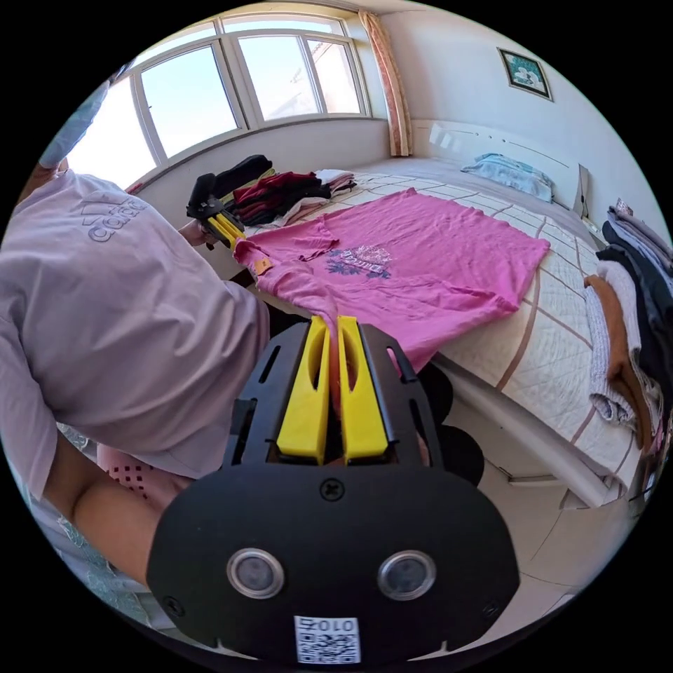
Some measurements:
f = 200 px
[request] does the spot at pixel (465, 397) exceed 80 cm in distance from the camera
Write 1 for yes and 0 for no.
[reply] 0
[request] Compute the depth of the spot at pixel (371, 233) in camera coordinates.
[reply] 43.4 cm
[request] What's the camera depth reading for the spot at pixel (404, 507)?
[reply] 4.0 cm
